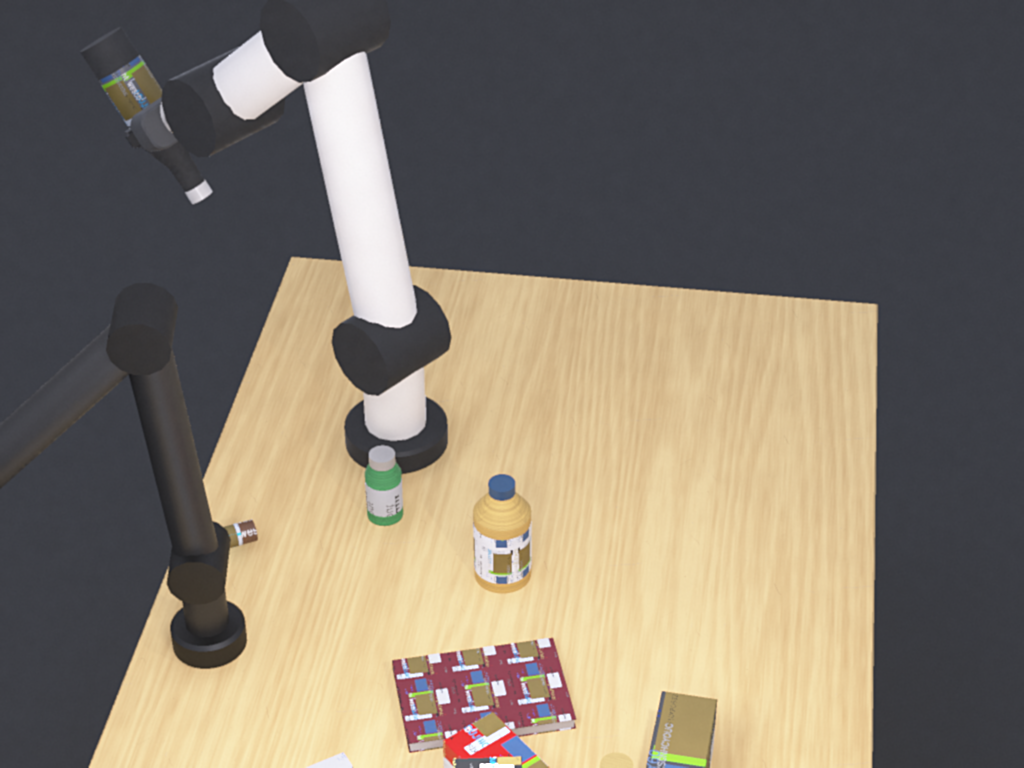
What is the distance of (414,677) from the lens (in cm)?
219.7

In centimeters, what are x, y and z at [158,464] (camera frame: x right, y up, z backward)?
(-35.4, -8.1, -206.8)

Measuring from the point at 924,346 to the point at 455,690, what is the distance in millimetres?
1727

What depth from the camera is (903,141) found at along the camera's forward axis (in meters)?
4.202

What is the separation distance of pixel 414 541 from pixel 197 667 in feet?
0.998

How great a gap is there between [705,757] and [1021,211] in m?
2.242

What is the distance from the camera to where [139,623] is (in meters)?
3.136

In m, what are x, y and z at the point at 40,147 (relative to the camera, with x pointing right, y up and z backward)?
(-0.960, 0.481, -4.199)

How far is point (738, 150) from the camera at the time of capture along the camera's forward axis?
4178 millimetres

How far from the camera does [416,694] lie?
85.76 inches

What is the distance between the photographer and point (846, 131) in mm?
4233

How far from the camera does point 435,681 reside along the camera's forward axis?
7.194 ft

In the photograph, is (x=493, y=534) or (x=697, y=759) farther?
(x=493, y=534)

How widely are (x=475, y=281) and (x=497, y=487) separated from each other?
1.943 ft

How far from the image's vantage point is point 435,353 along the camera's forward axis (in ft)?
7.944

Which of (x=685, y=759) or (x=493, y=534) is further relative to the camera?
(x=493, y=534)

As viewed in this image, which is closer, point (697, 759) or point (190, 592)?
point (697, 759)
